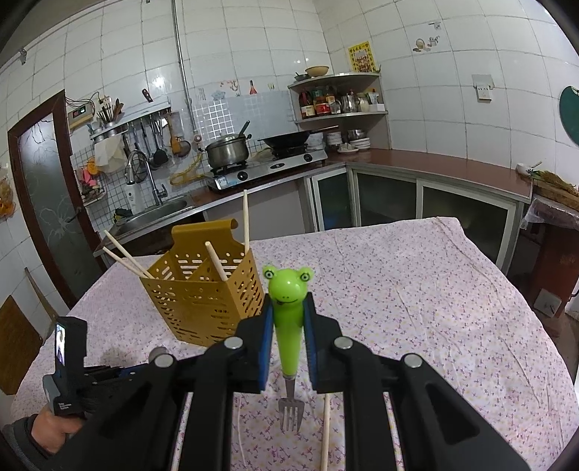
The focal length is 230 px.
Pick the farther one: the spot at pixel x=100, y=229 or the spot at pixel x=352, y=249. spot at pixel x=100, y=229
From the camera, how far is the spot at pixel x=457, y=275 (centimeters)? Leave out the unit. 31.7
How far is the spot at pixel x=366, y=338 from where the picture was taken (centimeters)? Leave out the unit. 26.7
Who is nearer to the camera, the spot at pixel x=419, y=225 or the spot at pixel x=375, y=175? spot at pixel x=419, y=225
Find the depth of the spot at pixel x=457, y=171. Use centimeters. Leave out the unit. 85.3
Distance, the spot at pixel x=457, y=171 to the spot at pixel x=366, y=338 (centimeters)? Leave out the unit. 102.0
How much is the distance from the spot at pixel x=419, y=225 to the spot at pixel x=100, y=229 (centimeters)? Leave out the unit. 180.2
